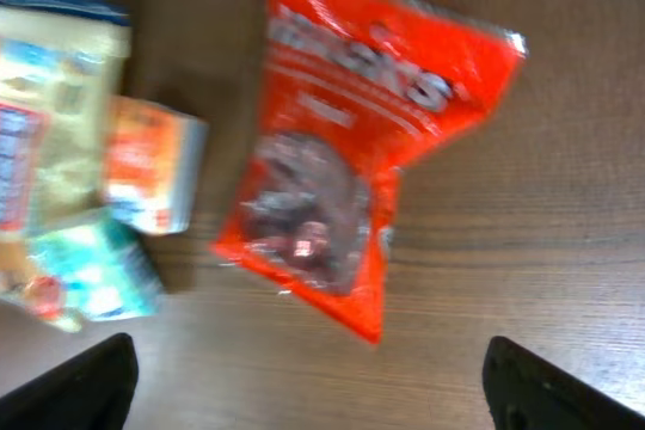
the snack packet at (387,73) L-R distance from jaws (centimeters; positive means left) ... -3.3
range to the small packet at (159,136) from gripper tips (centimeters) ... 17.4
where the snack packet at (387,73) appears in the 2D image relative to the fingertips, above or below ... above
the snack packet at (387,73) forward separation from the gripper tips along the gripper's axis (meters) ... 0.103
